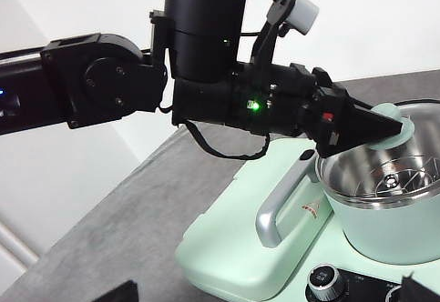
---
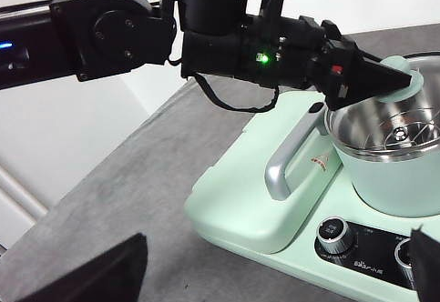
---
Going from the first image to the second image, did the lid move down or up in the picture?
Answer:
up
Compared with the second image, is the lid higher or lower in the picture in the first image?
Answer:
lower
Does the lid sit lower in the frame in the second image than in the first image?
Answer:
no
